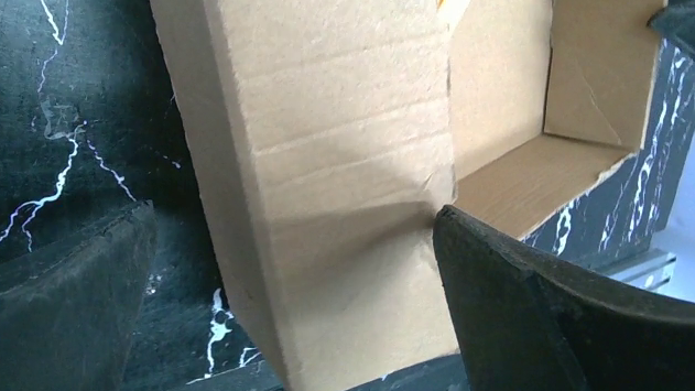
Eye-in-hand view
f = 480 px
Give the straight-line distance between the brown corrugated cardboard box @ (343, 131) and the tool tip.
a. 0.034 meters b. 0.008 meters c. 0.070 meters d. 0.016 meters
a
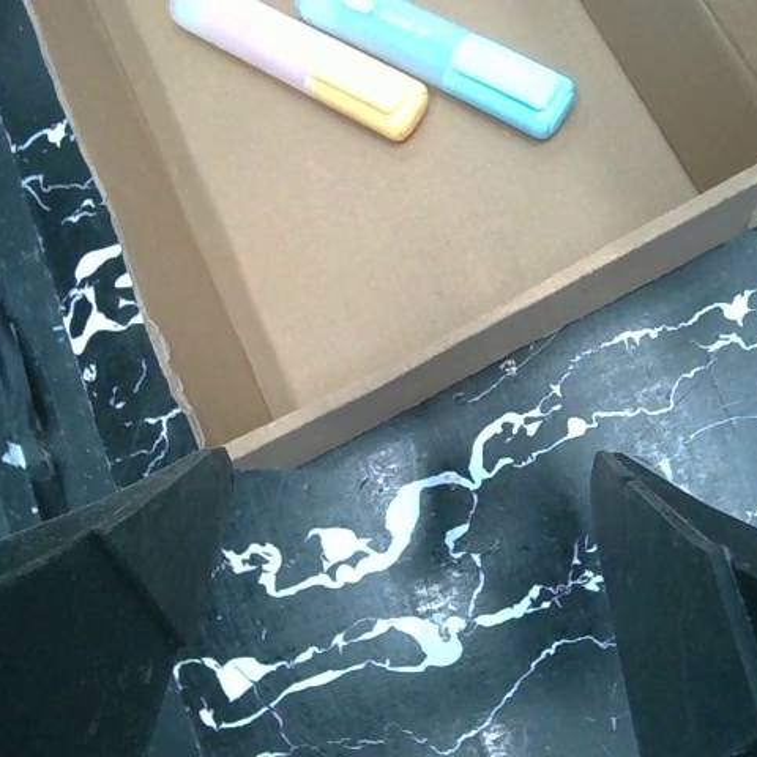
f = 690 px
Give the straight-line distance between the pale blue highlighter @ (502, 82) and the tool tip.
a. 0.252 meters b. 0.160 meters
b
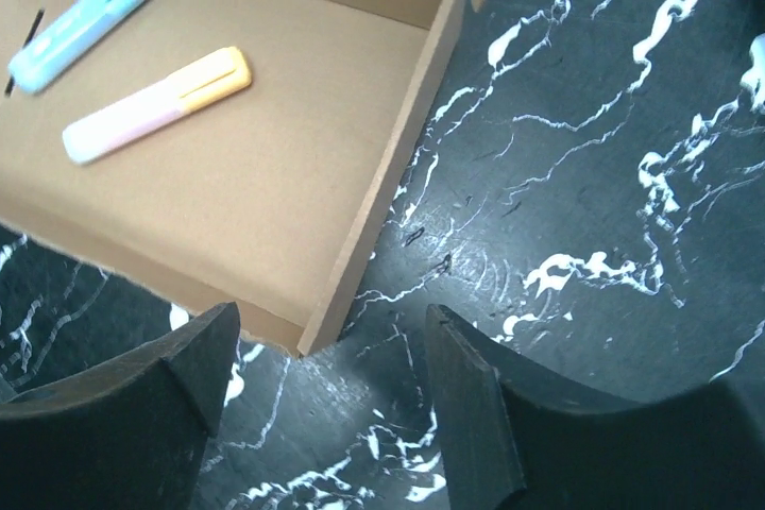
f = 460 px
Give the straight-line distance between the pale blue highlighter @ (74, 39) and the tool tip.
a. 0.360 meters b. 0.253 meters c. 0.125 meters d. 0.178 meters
b
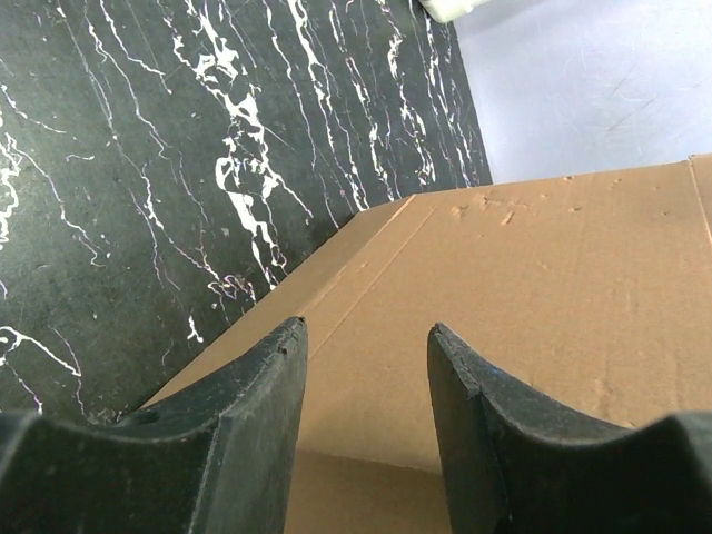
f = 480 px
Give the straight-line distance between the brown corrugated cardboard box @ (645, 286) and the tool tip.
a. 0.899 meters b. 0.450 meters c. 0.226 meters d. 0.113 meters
d
